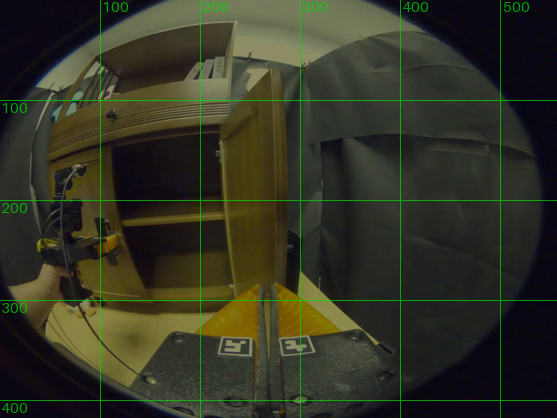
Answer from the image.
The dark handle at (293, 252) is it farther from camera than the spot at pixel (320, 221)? no
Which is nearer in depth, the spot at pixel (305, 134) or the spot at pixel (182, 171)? spot at pixel (182, 171)
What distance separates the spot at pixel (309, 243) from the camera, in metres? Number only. 1.177
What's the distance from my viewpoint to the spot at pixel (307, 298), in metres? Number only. 0.578
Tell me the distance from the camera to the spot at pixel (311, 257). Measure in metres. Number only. 1.207
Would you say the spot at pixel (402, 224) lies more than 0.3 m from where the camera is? yes
